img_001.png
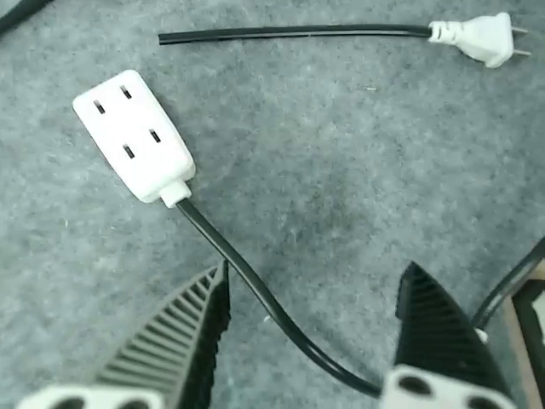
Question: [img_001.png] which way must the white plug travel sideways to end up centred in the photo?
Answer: Right

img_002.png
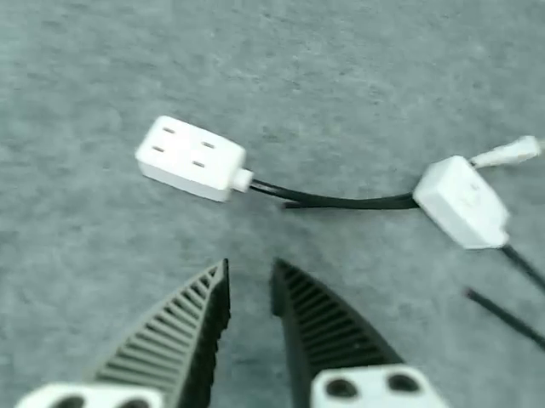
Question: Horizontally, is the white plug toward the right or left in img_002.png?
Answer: Left

